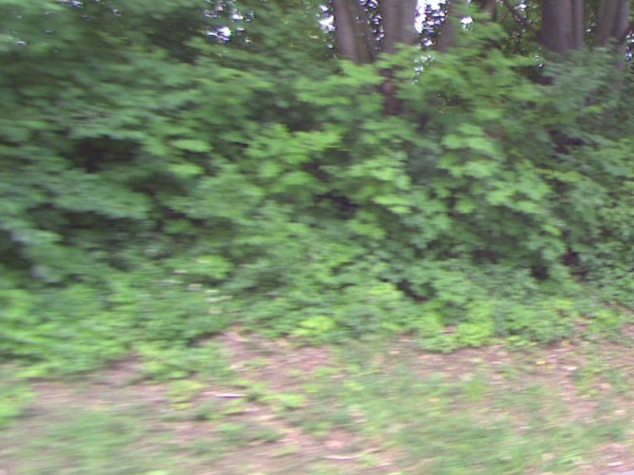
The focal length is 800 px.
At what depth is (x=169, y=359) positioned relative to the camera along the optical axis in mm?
5256

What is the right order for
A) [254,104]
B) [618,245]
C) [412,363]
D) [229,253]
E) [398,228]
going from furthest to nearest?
1. [618,245]
2. [254,104]
3. [398,228]
4. [229,253]
5. [412,363]

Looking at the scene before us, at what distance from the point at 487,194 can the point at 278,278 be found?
1.84m

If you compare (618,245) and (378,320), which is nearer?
(378,320)

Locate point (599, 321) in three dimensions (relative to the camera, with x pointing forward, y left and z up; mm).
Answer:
(6961, -2557, -732)

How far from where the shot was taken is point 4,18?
5048 mm

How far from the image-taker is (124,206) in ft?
18.3

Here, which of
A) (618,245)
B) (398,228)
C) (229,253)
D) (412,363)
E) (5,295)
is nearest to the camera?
(5,295)

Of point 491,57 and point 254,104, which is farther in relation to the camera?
point 254,104

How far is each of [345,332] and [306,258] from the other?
697mm

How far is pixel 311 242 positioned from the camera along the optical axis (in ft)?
21.1

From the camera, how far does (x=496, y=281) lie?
7103 millimetres

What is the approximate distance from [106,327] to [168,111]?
2.08 metres

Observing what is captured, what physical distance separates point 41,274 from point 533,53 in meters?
4.03

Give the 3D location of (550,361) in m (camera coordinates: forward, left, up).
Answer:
(6.24, -1.87, -0.96)

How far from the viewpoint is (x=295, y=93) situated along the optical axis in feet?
22.5

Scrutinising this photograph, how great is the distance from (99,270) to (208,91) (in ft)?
6.02

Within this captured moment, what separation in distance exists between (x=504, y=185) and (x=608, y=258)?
207 centimetres

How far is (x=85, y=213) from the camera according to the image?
6.48 metres

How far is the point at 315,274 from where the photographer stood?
6303 mm

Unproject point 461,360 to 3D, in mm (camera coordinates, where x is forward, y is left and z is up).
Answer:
(6068, -1113, -914)

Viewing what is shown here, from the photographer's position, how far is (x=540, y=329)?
6.62m
